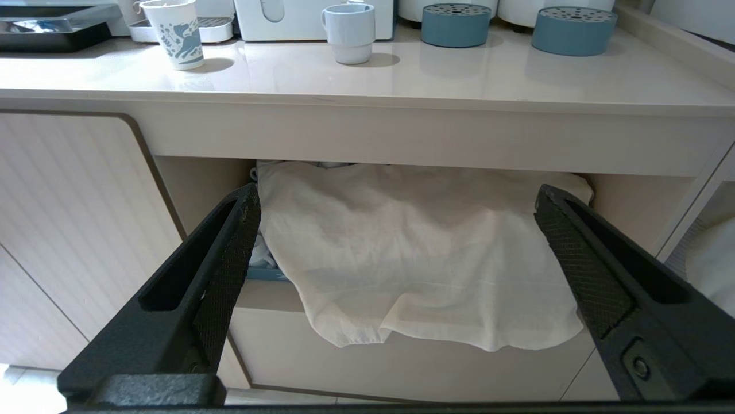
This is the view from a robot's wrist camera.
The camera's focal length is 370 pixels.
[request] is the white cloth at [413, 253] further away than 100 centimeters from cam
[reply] No.
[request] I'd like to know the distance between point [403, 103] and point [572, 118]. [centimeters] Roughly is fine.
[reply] approx 21 centimeters
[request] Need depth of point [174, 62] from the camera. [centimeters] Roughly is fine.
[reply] Looks like 57 centimeters.
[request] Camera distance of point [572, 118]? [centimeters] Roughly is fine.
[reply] Roughly 47 centimeters.
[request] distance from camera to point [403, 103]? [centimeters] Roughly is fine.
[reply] Close to 48 centimeters.
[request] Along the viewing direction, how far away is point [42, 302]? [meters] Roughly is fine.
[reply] Close to 0.88 meters.
